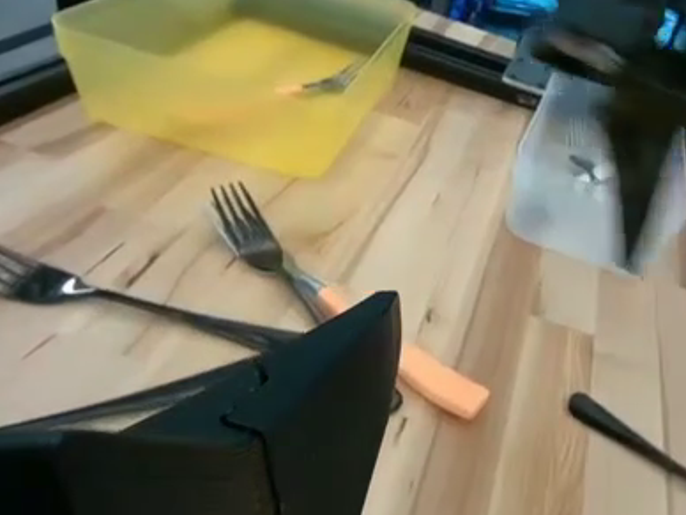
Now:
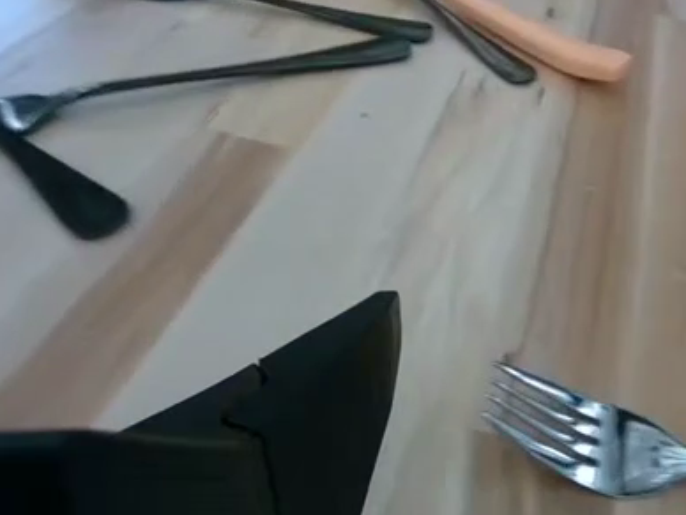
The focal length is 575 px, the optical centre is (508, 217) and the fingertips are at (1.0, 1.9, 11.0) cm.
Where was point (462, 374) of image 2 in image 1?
out of view
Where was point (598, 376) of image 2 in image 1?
out of view
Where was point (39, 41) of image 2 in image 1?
out of view
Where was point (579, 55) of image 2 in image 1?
[442, 390]
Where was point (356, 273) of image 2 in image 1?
out of view
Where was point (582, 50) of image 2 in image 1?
[447, 381]
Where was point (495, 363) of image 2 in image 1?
out of view
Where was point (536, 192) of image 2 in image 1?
out of view
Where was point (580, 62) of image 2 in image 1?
[443, 397]
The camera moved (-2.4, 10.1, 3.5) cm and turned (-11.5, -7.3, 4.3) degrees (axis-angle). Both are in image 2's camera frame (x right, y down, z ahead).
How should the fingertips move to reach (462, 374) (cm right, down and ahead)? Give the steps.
In image 1: out of view, so can't triangulate
Estimated depth: about 16.2 cm
Right of the camera = (x - centre x) * depth / focal length = (462 - 508) * 16.2 / 575 = -1.3 cm
Down from the camera = (y - centre y) * depth / focal length = (374 - 217) * 16.2 / 575 = 4.4 cm
Offset = (right, down, depth) - fingertips = (-1.3, 4.4, 16.2) - (1.0, 1.9, 11.0) = (-2.3, 2.5, 5.2) cm
Between the fingers? no
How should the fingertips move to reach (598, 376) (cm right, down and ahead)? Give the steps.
In image 1: out of view, so can't triangulate
Estimated depth: about 16.8 cm
Right of the camera = (x - centre x) * depth / focal length = (598 - 508) * 16.8 / 575 = 2.6 cm
Down from the camera = (y - centre y) * depth / focal length = (376 - 217) * 16.8 / 575 = 4.6 cm
Offset = (right, down, depth) - fingertips = (2.6, 4.6, 16.8) - (1.0, 1.9, 11.0) = (1.6, 2.7, 5.8) cm
Between the fingers? no
